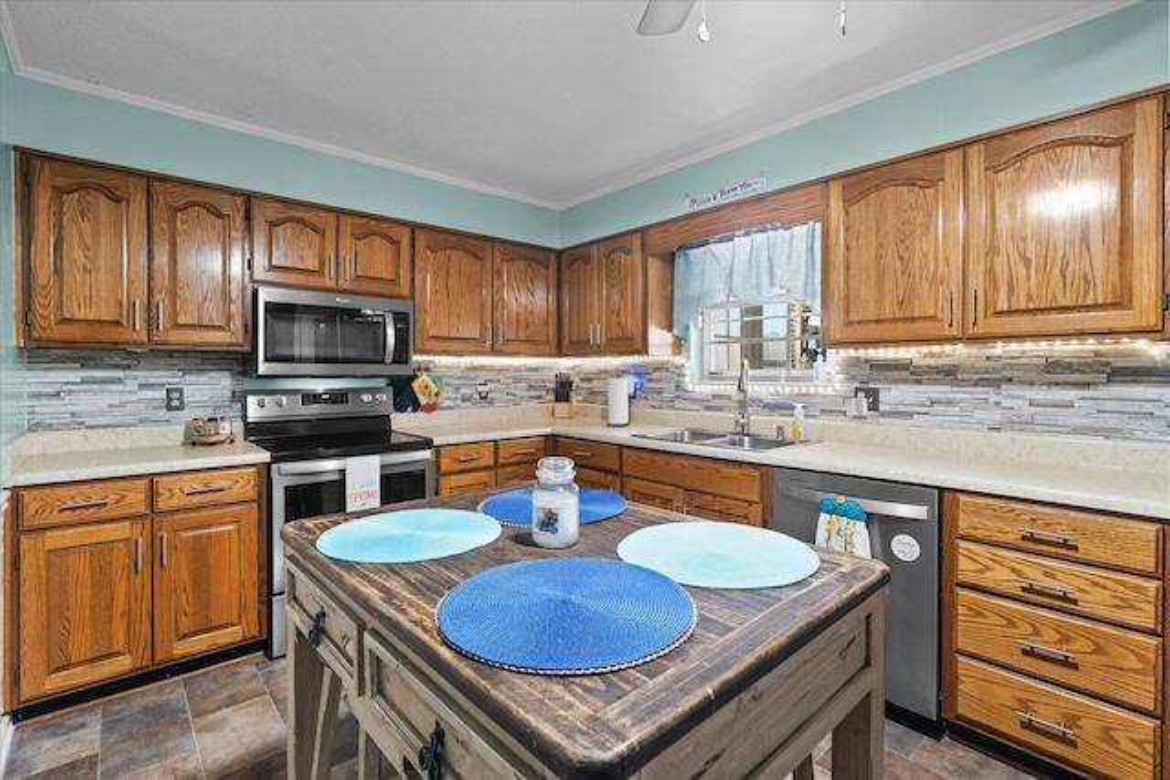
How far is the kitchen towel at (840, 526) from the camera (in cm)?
214.5
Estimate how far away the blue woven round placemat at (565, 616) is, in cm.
84.0
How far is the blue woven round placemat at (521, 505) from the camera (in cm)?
147.4
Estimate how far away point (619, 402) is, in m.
3.725
